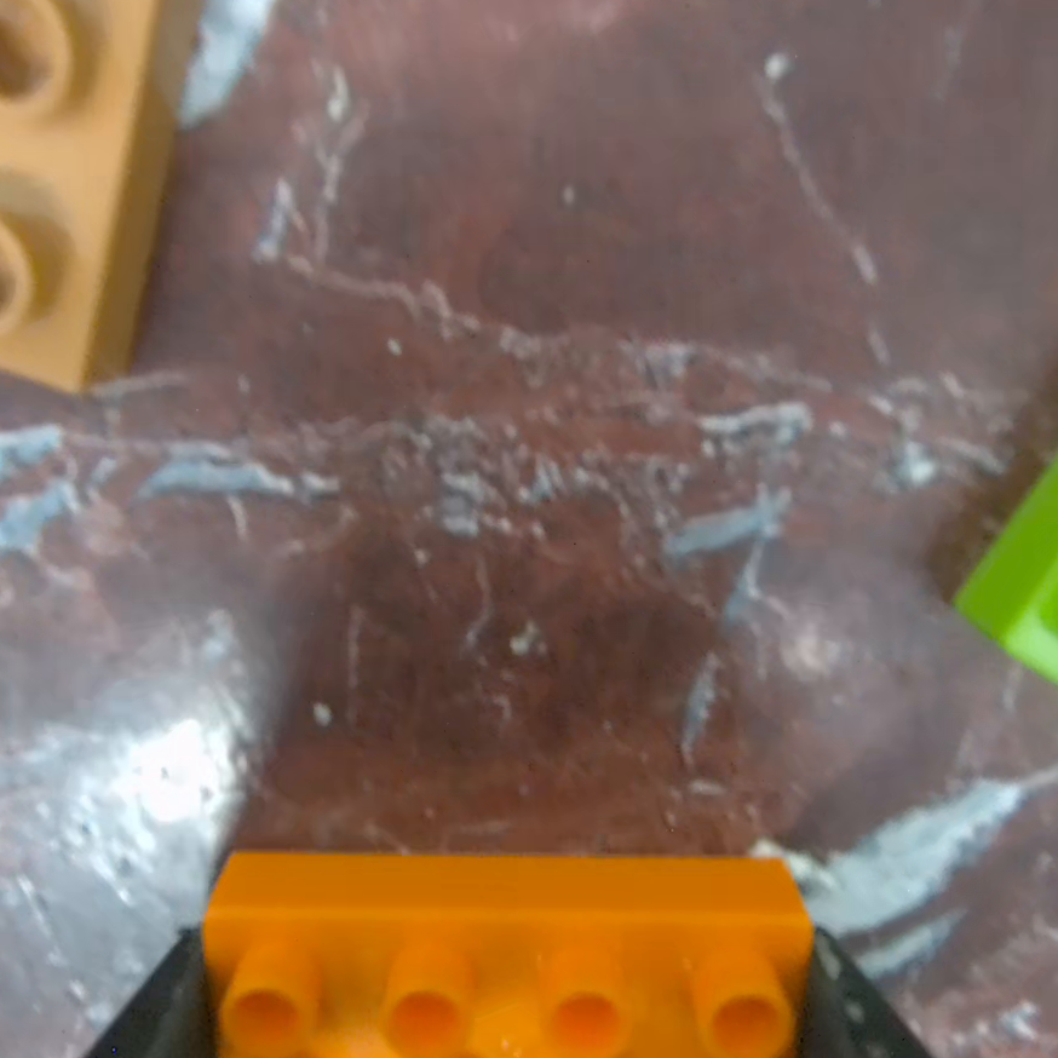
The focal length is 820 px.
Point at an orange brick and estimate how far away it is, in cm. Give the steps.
Location: (465, 1011)
Edge pixels: (218, 1019), (794, 1028)
Size in the image = √((794 − 218)² + (1028 − 1019)²) = 576 px
Physical size ≈ 5.8 cm
Distance = focal length × physical size ÷ size in the image = 820 × 5.8 ÷ 576 = 8.3 cm
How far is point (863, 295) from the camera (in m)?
0.078
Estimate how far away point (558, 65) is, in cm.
7.3
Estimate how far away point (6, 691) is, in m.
0.089
